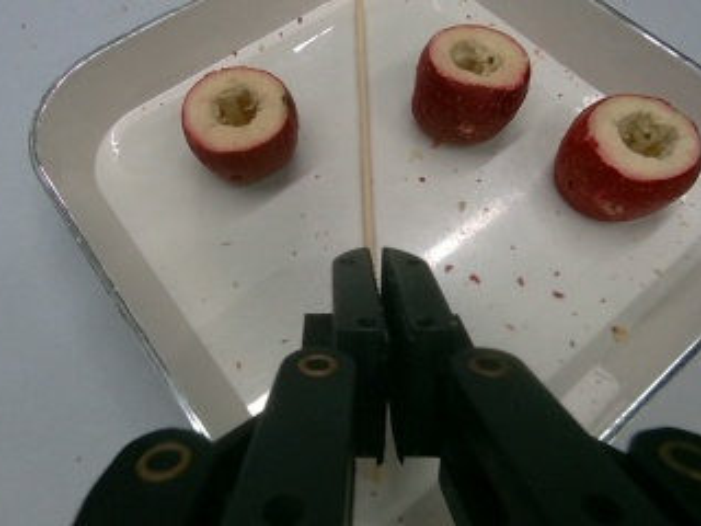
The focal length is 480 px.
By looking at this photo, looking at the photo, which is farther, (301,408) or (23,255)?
(23,255)

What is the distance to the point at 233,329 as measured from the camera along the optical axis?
112 mm

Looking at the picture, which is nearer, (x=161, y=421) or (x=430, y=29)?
(x=161, y=421)

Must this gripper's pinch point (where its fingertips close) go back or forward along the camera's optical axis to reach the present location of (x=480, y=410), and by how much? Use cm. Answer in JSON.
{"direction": "back", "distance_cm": 5.4}

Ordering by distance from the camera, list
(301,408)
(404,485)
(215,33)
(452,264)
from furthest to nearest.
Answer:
(215,33), (452,264), (404,485), (301,408)

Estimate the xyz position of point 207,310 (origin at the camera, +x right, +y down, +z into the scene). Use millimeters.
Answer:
(-35, 11, 114)

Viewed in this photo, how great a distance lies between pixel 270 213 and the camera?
125mm

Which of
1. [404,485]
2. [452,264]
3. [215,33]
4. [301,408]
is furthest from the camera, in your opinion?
[215,33]

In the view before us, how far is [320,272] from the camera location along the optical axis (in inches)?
4.65

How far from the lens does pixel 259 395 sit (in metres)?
0.11

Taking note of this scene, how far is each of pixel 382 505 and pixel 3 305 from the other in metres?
0.10

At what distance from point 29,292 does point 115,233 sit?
27mm

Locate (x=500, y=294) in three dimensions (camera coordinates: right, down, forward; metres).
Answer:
(0.036, 0.008, 0.117)

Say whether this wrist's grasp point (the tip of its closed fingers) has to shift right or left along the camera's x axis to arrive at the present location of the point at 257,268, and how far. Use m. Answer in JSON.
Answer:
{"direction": "left", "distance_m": 0.027}

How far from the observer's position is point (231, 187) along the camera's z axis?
0.419 feet

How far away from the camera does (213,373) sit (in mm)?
106

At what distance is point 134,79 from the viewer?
0.14 meters

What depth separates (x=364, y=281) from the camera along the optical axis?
0.09m

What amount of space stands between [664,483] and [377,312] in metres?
0.04

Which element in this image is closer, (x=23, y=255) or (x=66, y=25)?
(x=23, y=255)

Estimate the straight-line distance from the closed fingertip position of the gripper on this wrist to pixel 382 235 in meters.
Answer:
0.02

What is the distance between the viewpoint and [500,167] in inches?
5.21

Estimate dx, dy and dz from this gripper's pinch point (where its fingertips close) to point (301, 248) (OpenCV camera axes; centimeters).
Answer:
(-1.6, -1.1, 0.7)

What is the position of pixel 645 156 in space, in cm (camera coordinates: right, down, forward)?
(7.2, -2.6, 11.9)

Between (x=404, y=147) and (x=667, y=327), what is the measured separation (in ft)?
0.25

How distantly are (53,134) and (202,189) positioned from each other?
40 mm

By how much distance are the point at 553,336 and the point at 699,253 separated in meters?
0.05
